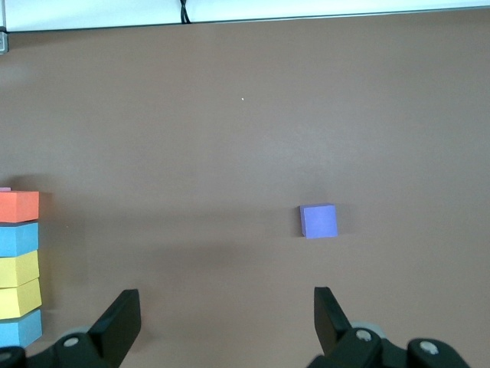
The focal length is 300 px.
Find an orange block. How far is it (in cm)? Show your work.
Pixel: (19, 206)
Endpoints: (19, 191), (19, 221)
Size in pixels = 221 − 191 = 30 px
Real size ≈ 6.2 cm
Distance from the camera = focal length × real size ÷ size in pixels = 300 × 6.2 ÷ 30 = 62.0 cm
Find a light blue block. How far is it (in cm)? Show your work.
Pixel: (19, 238)
Endpoints: (19, 224), (19, 255)
Size in pixels = 255 − 224 = 31 px
Real size ≈ 6.4 cm
Distance from the camera = focal length × real size ÷ size in pixels = 300 × 6.4 ÷ 31 = 61.9 cm
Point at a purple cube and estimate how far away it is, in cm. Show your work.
Pixel: (318, 218)
Endpoints: (302, 222), (335, 219)
Size in pixels = √((335 − 302)² + (222 − 219)²) = 33 px
Real size ≈ 6.3 cm
Distance from the camera = focal length × real size ÷ size in pixels = 300 × 6.3 ÷ 33 = 57.3 cm
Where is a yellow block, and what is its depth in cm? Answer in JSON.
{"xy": [19, 270], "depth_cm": 59.9}
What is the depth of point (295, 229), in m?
0.62
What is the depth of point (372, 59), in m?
0.60
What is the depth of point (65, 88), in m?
0.63
